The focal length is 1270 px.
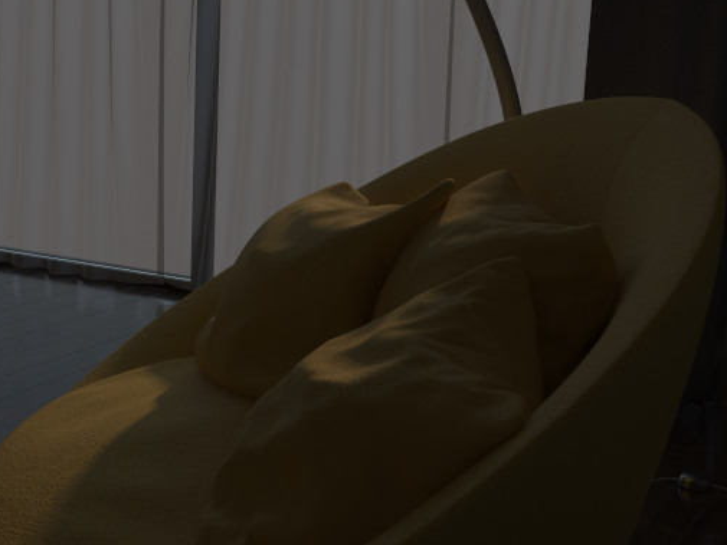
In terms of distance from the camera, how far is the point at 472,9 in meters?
2.84

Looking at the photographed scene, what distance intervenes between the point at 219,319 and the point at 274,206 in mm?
2111

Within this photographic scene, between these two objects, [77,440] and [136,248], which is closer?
[77,440]

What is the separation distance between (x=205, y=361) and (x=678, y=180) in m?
0.96

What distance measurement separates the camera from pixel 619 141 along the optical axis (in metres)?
2.13

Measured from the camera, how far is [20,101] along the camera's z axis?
15.8ft

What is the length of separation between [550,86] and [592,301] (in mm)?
2167

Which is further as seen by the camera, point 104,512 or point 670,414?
point 104,512

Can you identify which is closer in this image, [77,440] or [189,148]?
[77,440]

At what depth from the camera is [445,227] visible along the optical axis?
6.72ft

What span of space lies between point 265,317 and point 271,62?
89.3 inches

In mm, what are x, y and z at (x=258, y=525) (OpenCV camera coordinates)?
(-129, 311, 1614)

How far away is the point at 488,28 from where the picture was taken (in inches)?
112

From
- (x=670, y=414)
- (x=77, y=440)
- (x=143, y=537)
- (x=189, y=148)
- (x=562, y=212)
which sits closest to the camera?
(x=670, y=414)

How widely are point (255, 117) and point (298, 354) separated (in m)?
2.29

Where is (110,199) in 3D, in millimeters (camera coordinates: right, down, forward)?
(-932, -274, 4721)

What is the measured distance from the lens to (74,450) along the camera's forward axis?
2.07 meters

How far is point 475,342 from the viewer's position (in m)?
1.69

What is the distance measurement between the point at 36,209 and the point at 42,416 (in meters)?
2.68

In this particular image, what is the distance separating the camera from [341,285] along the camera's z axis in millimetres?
2127

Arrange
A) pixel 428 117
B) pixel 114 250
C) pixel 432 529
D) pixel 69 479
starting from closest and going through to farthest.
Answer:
pixel 432 529, pixel 69 479, pixel 428 117, pixel 114 250

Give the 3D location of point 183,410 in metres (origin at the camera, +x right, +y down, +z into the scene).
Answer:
(-0.30, 0.23, 2.17)

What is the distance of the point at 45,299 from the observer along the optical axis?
178 inches
